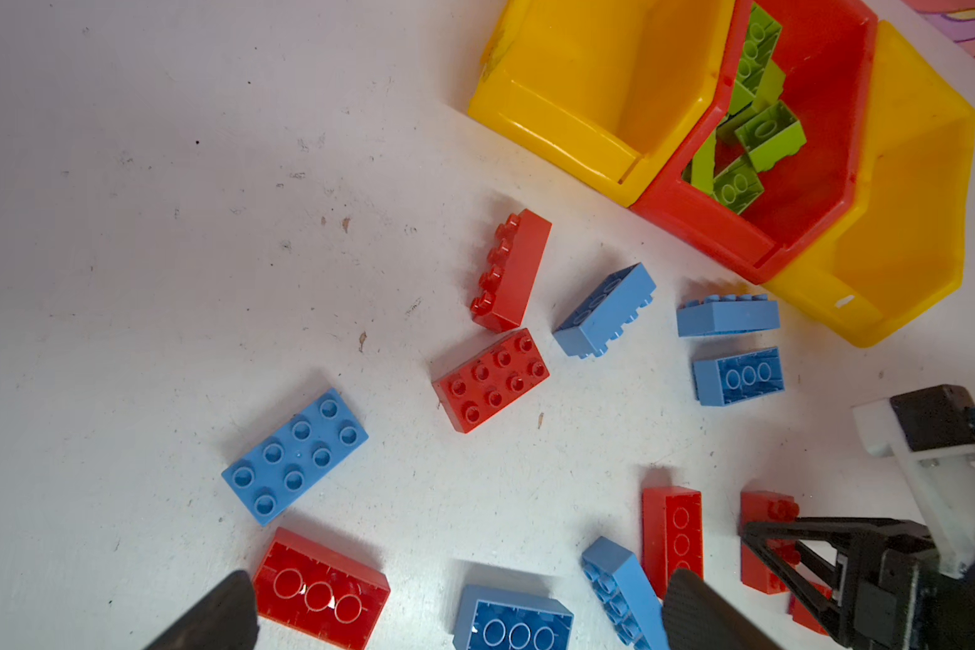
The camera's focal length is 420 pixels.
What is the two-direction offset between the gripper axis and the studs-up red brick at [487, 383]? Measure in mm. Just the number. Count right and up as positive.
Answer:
18, -35
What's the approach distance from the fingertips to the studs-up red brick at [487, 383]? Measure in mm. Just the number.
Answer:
152
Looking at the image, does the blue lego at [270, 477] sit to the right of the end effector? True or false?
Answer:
False.
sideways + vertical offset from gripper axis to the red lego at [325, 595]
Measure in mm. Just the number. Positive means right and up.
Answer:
-65, -104
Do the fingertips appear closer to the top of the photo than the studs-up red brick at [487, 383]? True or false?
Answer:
False.
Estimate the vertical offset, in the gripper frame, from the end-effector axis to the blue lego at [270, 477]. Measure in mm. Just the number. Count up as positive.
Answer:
-54
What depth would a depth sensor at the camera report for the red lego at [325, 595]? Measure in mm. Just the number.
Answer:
208
